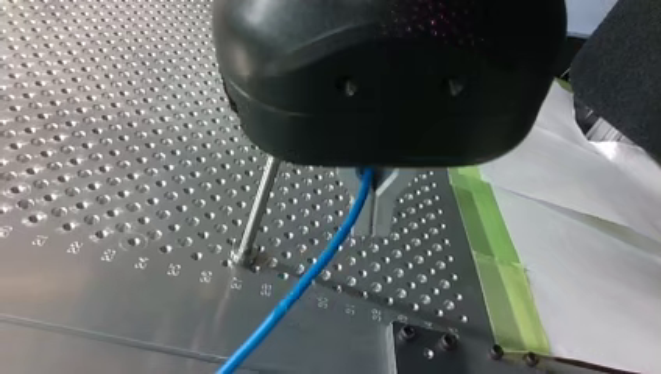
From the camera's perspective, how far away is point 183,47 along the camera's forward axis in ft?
1.666

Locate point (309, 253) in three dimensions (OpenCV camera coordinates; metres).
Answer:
(-0.020, 0.038, 0.352)

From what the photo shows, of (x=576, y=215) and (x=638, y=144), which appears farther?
(x=638, y=144)

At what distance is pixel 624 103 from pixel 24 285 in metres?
0.839

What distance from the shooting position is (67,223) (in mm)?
301

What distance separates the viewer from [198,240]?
0.326m

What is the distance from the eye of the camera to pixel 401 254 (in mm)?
387

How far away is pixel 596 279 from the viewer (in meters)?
0.461

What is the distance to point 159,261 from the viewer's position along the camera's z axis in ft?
0.997

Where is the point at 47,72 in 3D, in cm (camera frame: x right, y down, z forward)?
(-24.6, -11.0, 40.5)

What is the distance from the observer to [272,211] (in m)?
0.372

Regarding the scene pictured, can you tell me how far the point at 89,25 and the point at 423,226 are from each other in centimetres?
38.4

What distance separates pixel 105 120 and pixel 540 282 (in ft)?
1.293

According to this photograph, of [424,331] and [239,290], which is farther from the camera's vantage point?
[424,331]

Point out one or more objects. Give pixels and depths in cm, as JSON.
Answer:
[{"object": "thin post", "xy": [258, 204], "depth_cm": 29.5}]

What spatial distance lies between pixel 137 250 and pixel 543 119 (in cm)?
67.3

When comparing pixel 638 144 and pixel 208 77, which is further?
pixel 638 144

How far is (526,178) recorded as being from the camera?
56.4 centimetres
